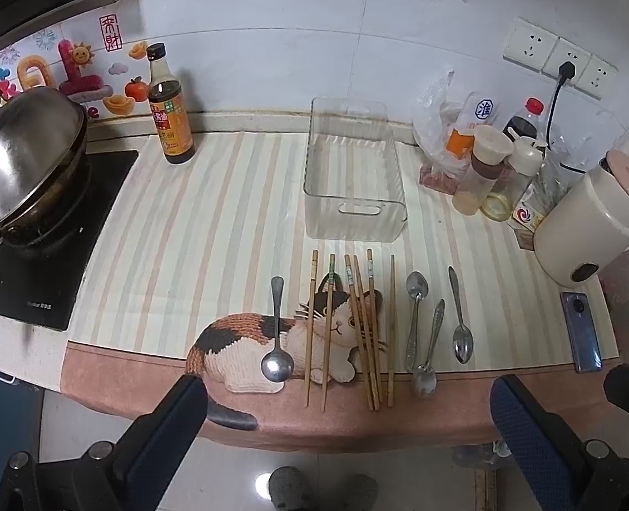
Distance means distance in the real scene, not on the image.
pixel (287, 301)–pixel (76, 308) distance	0.352 m.
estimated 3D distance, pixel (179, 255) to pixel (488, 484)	1.259 m.
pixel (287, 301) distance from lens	0.476 m.
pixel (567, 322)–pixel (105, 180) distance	0.916 m.
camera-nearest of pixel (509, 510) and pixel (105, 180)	Pixel (105, 180).
